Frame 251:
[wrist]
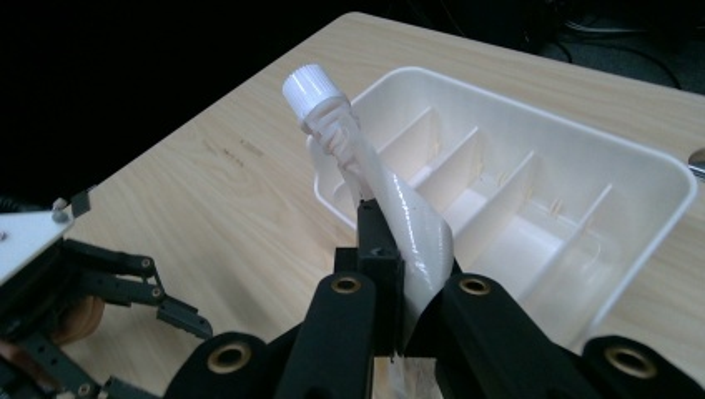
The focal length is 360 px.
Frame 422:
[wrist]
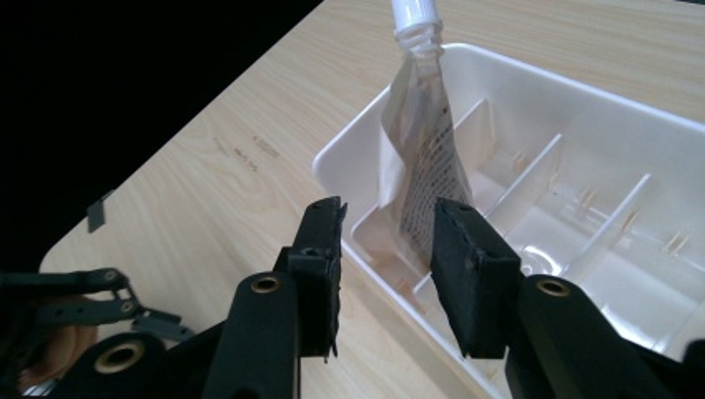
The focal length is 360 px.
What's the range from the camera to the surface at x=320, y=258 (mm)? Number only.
72
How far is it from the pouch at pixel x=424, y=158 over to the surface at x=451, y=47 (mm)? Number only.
115
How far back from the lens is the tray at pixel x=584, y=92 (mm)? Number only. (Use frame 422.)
181
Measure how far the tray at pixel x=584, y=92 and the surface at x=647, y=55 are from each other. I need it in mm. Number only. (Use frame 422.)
164
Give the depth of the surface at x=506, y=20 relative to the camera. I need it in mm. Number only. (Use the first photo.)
1294
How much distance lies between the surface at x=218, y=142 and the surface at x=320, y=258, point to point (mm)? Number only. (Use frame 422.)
390
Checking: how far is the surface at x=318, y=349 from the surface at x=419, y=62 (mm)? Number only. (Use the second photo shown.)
104
